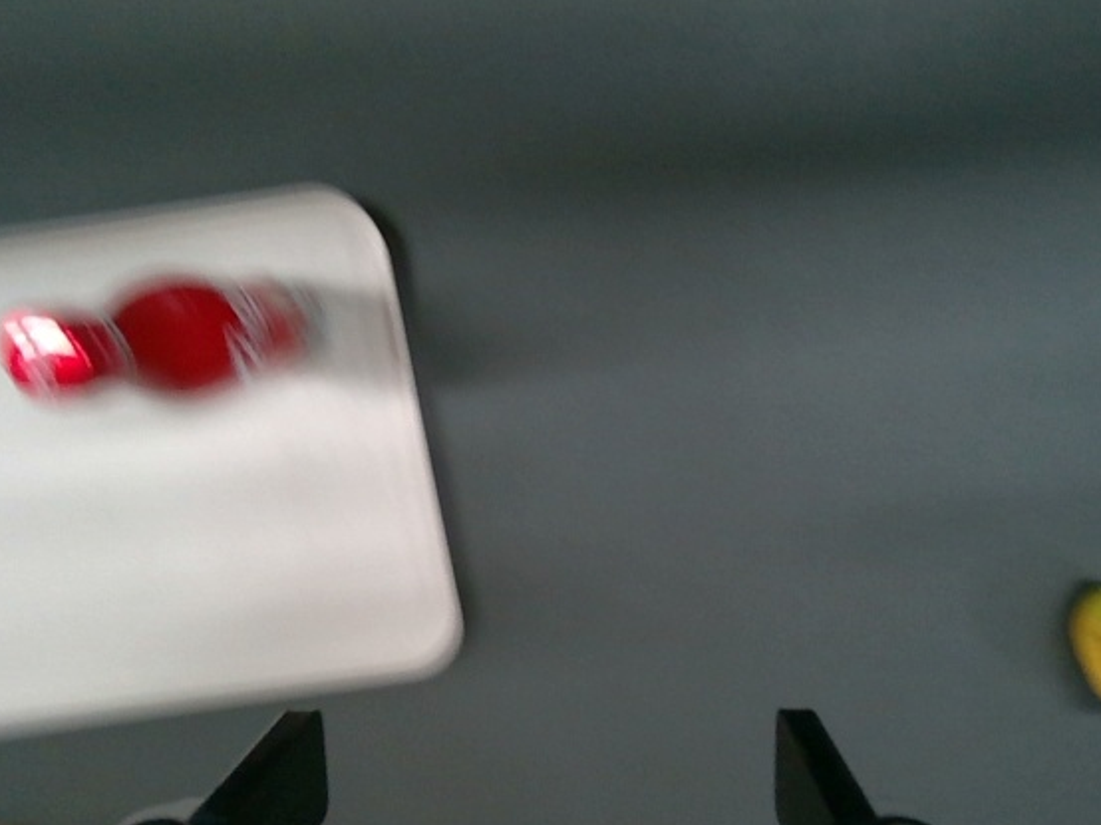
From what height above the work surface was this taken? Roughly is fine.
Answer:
The camera is at 0.41 m.
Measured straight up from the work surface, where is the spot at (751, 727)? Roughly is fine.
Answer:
Its height is 0.00 m.
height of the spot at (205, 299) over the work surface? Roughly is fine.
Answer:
Its height is 0.11 m.
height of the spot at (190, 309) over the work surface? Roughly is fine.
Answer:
Its height is 0.12 m.
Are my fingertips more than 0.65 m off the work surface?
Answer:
no
